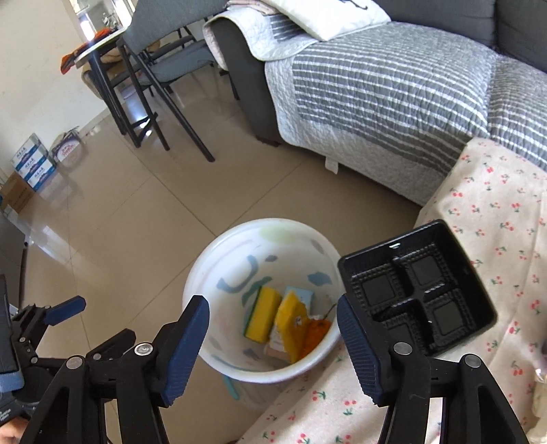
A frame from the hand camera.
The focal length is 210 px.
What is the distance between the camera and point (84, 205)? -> 1071 mm, roughly.
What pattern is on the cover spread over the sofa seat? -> It has a pattern of grey and white stripes.
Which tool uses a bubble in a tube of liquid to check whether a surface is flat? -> A spirit level
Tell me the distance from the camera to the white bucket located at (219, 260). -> Somewhere near 310 mm.
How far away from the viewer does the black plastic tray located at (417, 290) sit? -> Looks like 175 mm.
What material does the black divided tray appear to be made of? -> Shiny plastic
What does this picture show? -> Dark gripper fingers are held over a room with a tiled floor, a round white container holding a few colourful items, a black tray on a flowery cloth, a covered sofa and a folding chair.
